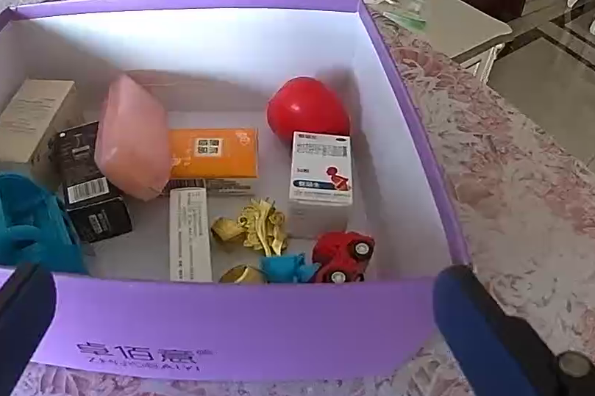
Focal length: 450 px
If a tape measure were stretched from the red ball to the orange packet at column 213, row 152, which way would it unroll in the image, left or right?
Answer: left
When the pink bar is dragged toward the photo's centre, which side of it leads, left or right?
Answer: right
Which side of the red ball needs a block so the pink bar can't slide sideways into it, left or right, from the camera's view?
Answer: left
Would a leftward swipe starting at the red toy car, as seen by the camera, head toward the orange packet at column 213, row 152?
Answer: yes
